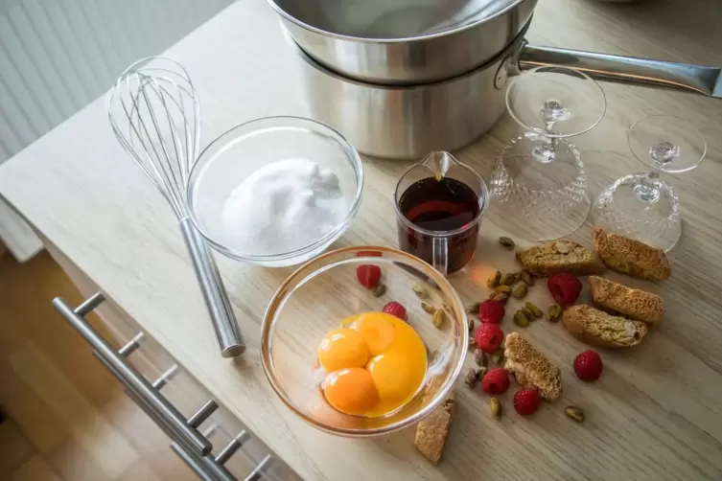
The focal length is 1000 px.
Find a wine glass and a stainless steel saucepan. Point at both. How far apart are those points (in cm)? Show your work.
Wine glass: at (546, 154), depth ≈ 78.4 cm
Stainless steel saucepan: at (462, 97), depth ≈ 73.5 cm
Gap across the image ≈ 8.0 cm
Depth gap = 78.4 − 73.5 = 4.9 cm
Distance = √(gap across the image² + depth gap²) = √(8.0² + 4.9²) = 9.4 cm
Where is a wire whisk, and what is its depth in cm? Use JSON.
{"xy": [168, 163], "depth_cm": 80.0}
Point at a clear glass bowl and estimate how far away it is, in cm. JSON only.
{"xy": [341, 302], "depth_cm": 73.2}
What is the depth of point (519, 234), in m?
0.76
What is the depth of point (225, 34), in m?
0.90
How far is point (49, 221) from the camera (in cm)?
79.3
